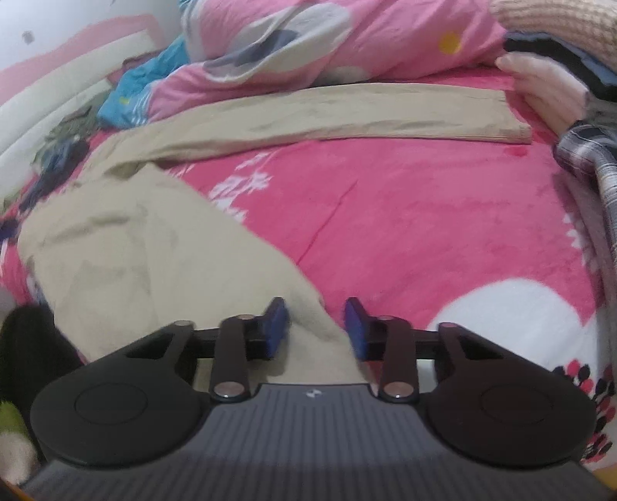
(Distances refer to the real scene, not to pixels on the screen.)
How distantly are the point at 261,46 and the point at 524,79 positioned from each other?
0.45 metres

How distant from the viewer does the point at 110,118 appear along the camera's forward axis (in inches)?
29.67

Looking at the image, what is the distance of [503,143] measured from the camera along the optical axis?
0.26 m

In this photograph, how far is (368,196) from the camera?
0.23 meters

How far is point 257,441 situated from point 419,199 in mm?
212

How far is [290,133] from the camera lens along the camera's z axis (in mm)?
335

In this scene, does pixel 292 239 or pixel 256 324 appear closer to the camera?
pixel 256 324

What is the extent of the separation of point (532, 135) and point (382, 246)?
26.8 cm

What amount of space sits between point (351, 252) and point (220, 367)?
0.452 feet

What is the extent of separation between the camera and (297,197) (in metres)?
0.25

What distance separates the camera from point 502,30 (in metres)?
0.38

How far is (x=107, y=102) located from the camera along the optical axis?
0.79 metres

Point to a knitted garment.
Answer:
(558, 19)

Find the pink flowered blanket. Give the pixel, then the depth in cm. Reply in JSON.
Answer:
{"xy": [424, 231], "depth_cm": 19.3}

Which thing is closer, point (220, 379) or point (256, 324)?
point (220, 379)

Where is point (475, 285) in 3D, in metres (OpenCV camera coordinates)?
(0.097, 0.026, 0.152)

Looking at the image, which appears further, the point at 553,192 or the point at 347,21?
the point at 347,21

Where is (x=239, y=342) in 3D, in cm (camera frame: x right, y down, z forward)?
(-2.2, 3.0, 8.0)

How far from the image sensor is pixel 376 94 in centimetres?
40.4
